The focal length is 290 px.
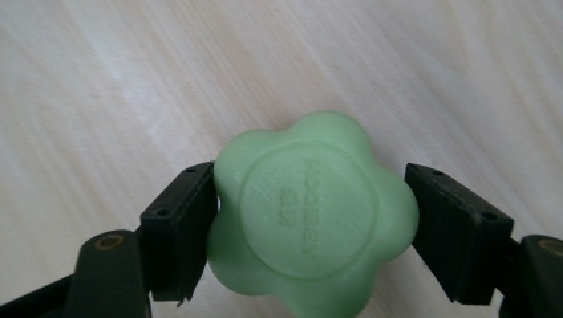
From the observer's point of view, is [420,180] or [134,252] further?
[420,180]

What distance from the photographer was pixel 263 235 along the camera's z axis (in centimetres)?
7.4

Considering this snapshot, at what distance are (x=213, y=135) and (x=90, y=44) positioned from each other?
0.071 m

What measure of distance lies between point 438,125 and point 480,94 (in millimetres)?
22

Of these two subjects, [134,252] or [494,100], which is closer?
[134,252]

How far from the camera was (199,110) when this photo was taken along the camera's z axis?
0.131m

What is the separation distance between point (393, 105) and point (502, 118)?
0.047 m

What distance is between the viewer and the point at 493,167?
0.124m

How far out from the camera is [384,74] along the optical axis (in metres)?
0.125

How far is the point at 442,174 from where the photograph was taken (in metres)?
0.087

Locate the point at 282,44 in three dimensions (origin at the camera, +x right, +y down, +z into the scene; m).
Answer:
(0.001, -0.051, 0.128)

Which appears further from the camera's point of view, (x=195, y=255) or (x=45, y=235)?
(x=45, y=235)

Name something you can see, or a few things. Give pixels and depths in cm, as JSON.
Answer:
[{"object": "soap", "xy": [312, 219], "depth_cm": 7.3}]

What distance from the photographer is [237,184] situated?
7.6 cm

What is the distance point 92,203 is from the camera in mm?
134

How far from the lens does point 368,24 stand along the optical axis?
125mm

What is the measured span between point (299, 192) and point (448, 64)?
9.8cm

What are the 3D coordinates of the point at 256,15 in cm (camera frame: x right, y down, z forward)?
(-1.1, -6.4, 12.8)
